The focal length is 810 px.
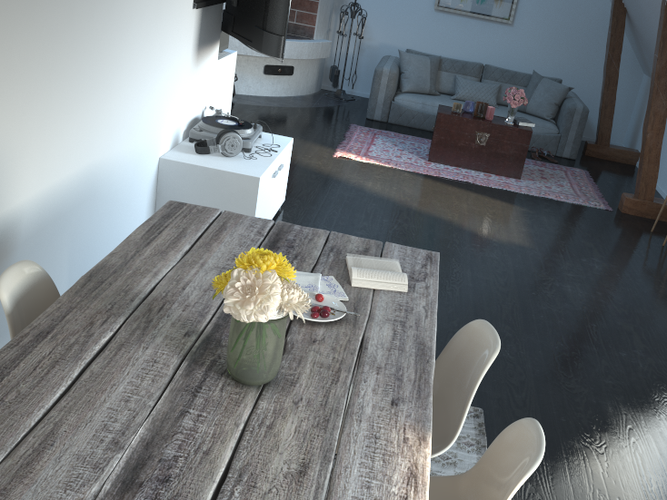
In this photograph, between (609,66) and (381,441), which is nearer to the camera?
(381,441)

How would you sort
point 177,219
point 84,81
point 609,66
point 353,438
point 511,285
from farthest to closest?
1. point 609,66
2. point 511,285
3. point 84,81
4. point 177,219
5. point 353,438

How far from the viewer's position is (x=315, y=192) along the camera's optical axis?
20.8 feet

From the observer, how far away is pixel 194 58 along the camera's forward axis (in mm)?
5132

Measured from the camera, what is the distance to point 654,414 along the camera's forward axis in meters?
3.90

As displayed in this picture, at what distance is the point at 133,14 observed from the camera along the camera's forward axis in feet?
13.0

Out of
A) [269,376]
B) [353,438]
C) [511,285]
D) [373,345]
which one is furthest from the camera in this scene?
[511,285]

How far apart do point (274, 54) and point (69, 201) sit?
1.88m

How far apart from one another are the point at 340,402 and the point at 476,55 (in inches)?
336

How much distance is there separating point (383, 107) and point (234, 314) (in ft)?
24.2

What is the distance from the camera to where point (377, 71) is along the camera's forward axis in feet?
29.4

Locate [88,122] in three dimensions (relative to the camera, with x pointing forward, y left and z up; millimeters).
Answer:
(3694, 1094, 572)

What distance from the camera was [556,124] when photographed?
9.19 m

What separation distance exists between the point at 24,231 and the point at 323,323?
56.8 inches

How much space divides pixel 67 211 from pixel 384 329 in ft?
5.87

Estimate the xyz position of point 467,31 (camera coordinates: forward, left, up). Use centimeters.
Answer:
(991, -165, 269)

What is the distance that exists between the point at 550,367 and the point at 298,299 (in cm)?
252

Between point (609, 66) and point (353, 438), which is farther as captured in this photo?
point (609, 66)

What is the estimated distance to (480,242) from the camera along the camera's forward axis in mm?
5863

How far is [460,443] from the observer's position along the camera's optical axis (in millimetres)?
3394

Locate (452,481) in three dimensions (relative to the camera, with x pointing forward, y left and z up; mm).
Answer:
(2399, -360, -699)

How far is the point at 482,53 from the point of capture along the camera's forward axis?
9971 millimetres
